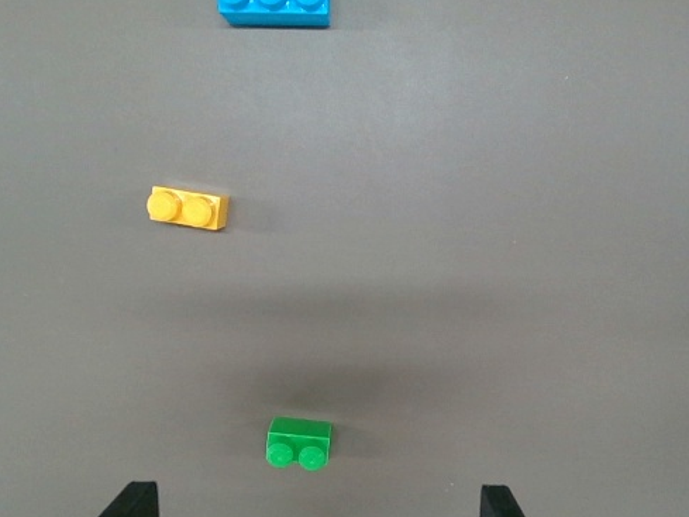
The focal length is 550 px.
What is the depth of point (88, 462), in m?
0.600
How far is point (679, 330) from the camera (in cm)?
56.6
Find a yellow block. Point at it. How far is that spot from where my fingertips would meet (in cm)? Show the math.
Where the fingertips would meet: pixel (322, 497), depth ≈ 16.4 cm
Yellow block: pixel (172, 206), depth ≈ 49.4 cm
Forward = object depth - fingertip depth = 49.4 - 16.4 = 33.0 cm
Right of the fingertips ≈ -15.7 cm
Down from the fingertips ≈ -13.9 cm
Total distance = √(forward² + right² + down²) = √(33.0² + (-15.7)² + (-13.9)²) = 39.1 cm
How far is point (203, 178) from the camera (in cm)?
53.3
